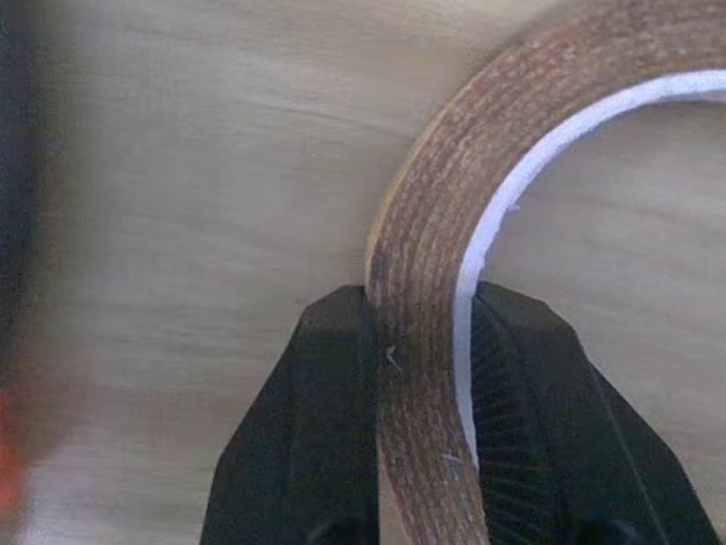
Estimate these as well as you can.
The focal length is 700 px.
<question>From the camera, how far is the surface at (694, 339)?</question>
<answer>About 11.0 cm</answer>
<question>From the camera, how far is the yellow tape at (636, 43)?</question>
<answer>About 9.6 cm</answer>
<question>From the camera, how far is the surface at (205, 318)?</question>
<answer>About 10.1 cm</answer>
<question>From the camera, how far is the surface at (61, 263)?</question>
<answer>About 9.7 cm</answer>
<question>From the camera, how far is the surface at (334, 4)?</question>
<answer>About 9.8 cm</answer>
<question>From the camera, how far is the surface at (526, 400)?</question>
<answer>About 7.3 cm</answer>
